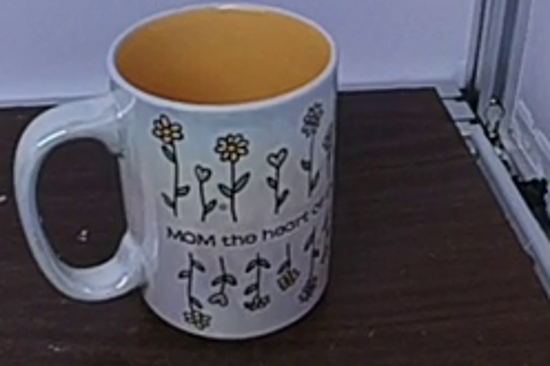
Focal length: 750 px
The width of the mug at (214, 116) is 5 inches.
